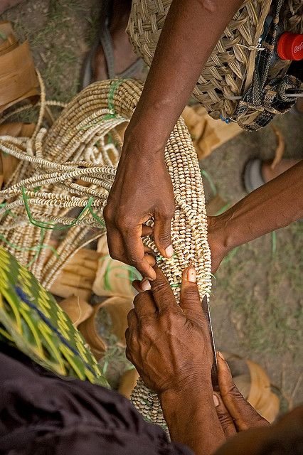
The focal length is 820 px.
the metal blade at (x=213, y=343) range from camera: 978 millimeters
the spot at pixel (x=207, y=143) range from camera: 1400 millimeters
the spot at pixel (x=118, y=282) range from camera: 1320 millimeters
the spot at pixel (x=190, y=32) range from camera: 801 millimeters
